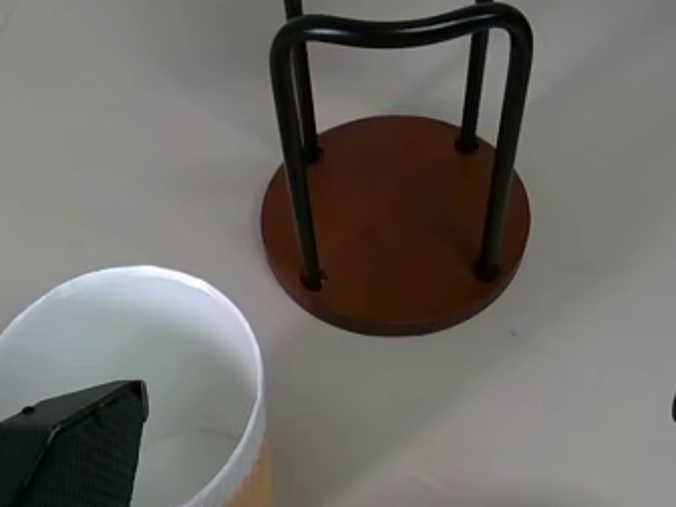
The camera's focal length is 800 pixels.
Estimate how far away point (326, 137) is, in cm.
33.1
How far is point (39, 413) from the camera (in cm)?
8.4
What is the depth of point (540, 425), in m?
0.27
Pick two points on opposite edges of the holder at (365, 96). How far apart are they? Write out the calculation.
Real size ≈ 6.9 cm
Opposite edges: (275, 95), (524, 100)
Size in the image = sqrt((524 - 275)^2 + (100 - 95)^2) = 249 px
